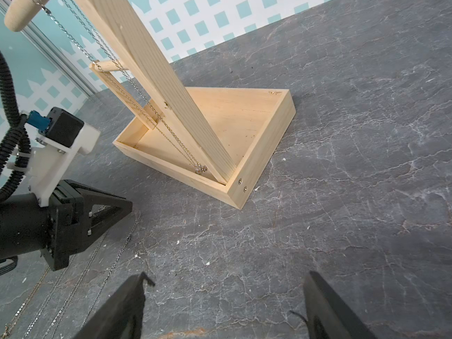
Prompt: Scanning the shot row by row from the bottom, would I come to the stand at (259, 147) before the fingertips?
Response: no

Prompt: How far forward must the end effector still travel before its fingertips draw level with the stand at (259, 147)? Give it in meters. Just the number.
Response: 0.187

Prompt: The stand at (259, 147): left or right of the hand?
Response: right

